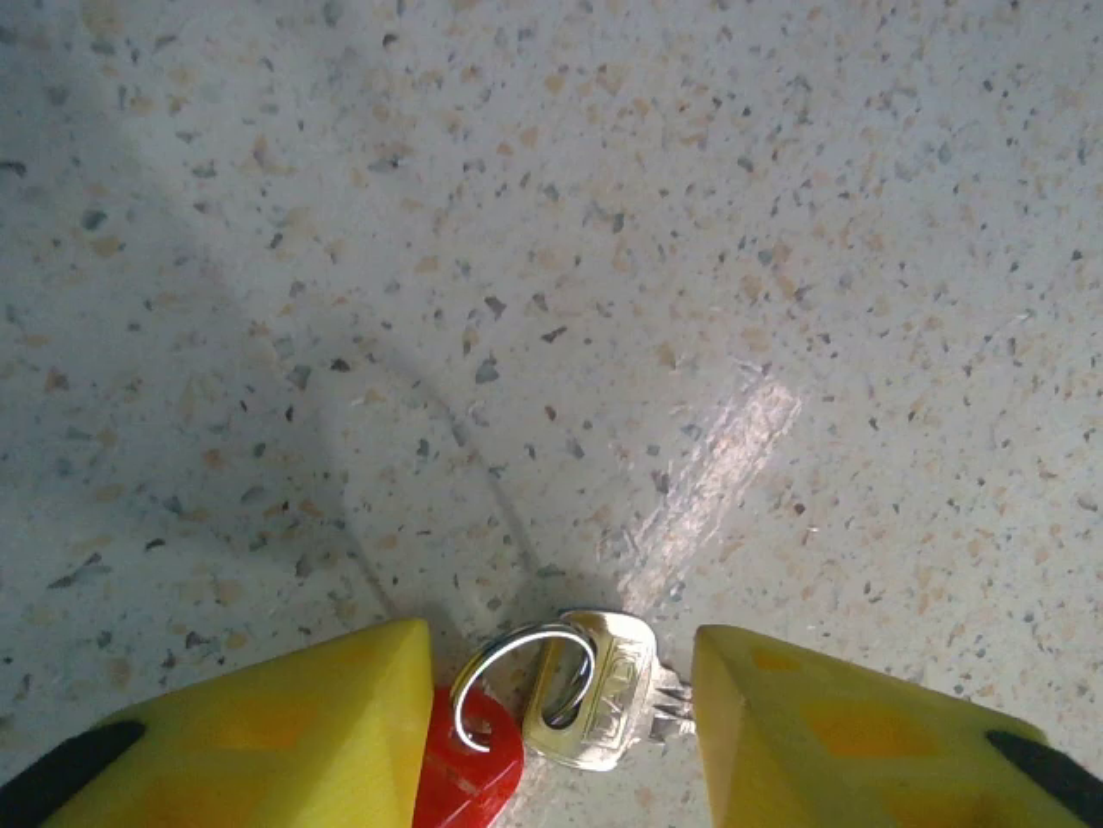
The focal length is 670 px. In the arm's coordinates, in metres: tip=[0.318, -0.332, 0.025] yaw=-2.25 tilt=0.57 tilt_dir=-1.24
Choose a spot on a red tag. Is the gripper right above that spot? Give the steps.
Red tag: pixel (466, 789)
Where the gripper would land: (537, 635)
Gap right in the picture ≈ -0.011 m
Gap up in the picture ≈ -0.022 m
Picture right, in the arm's axes = (cos(yaw), sin(yaw)) = (cos(-2.25), sin(-2.25)) = (-0.628, -0.778)
Picture up, in the arm's axes = (-sin(yaw), cos(yaw)) = (0.778, -0.628)
Move = gap right * picture right + gap up * picture up = -0.011 * (-0.628, -0.778) + (-0.022) * (0.778, -0.628) = (-0.010, 0.022) m
Goal = tip + move = (0.318, -0.332) + (-0.010, 0.022) = (0.308, -0.310) m
Length of the move = sqrt((-0.010)^2 + 0.022^2) = 0.024 m
Lined up (within 0.02 m)? 0.024 >= 0.02, so no
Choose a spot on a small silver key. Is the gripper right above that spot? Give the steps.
Small silver key: pixel (638, 699)
Where the gripper would land: (537, 635)
Gap right in the picture ≈ 0.018 m
Gap up in the picture ≈ -0.013 m
Picture right, in the arm's axes = (cos(yaw), sin(yaw)) = (cos(-2.25), sin(-2.25)) = (-0.628, -0.778)
Picture up, in the arm's axes = (-sin(yaw), cos(yaw)) = (0.778, -0.628)
Move = gap right * picture right + gap up * picture up = 0.018 * (-0.628, -0.778) + (-0.013) * (0.778, -0.628) = (-0.021, -0.006) m
Goal = tip + move = (0.318, -0.332) + (-0.021, -0.006) = (0.297, -0.338) m
Length of the move = sqrt((-0.021)^2 + (-0.006)^2) = 0.022 m
Lined up (within 0.02 m)? 0.022 >= 0.02, so no
